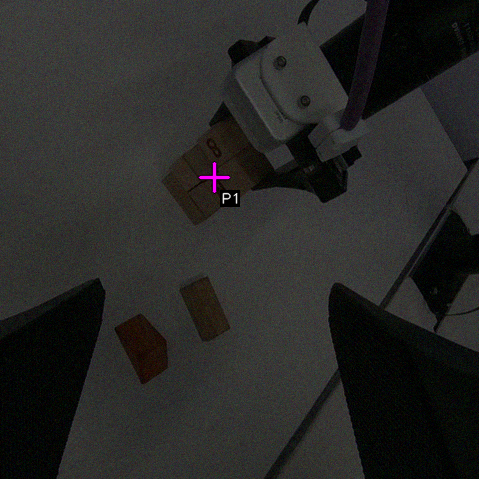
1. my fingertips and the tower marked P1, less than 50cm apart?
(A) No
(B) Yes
B
